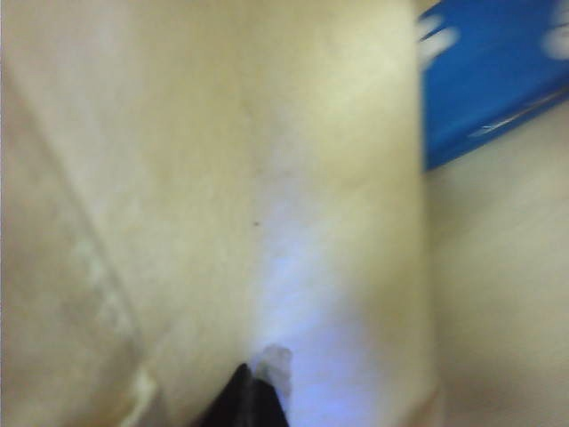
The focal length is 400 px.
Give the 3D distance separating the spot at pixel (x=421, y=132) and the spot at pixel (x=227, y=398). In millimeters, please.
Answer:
Roughly 146 millimeters in a straight line.
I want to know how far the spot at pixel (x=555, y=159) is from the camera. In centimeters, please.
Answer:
It's 16 centimeters away.
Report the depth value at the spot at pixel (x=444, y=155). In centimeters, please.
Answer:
Approximately 18 centimeters.
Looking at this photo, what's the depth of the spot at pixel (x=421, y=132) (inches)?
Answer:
I'd estimate 7 inches.
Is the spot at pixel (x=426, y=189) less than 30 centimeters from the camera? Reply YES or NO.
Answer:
YES
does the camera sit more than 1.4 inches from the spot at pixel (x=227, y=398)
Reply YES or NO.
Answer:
YES
